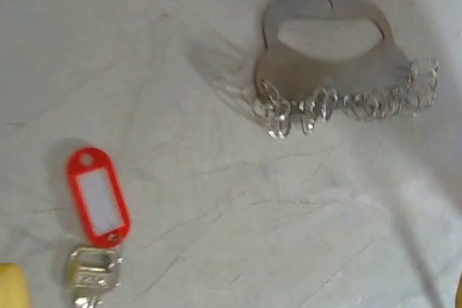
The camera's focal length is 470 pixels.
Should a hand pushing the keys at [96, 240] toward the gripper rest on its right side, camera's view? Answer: no
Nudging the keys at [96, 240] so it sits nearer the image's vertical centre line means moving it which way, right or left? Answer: right
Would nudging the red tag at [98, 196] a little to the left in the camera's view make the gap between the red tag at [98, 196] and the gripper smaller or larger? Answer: larger
